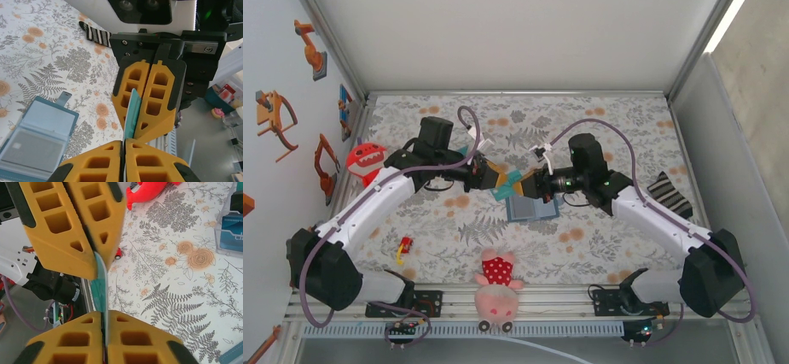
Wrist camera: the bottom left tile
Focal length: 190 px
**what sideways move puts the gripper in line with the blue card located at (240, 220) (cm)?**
Right by 20.3 cm

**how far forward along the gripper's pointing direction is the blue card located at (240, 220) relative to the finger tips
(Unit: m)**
0.199 m

